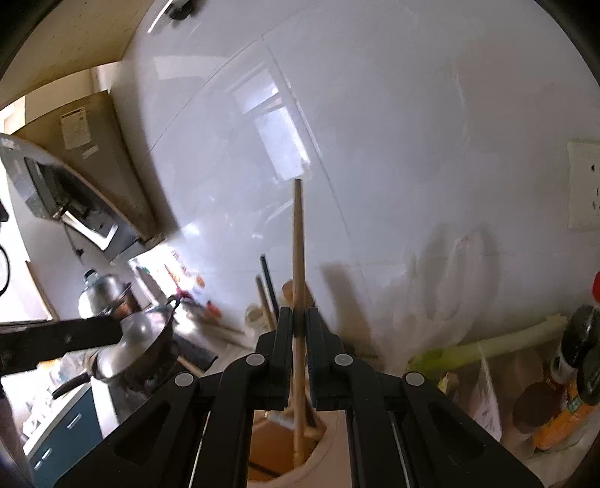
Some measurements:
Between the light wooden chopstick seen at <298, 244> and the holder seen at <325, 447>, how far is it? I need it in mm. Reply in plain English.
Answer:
The light wooden chopstick seen at <298, 244> lies at a distance from the holder seen at <325, 447> of about 148 mm.
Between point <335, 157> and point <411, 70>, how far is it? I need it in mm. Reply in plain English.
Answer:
Point <335, 157> lies at a distance from point <411, 70> of about 117 mm.
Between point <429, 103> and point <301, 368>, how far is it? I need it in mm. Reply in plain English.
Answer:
Point <429, 103> lies at a distance from point <301, 368> of about 221 mm.
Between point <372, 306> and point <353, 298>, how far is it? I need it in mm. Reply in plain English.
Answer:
Point <372, 306> lies at a distance from point <353, 298> of about 27 mm.
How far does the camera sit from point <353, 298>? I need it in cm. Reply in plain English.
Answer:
Relative to the camera, point <353, 298> sits at a depth of 30.3 cm.
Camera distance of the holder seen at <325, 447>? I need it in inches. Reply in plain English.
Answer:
The depth of the holder seen at <325, 447> is 4.9 in.
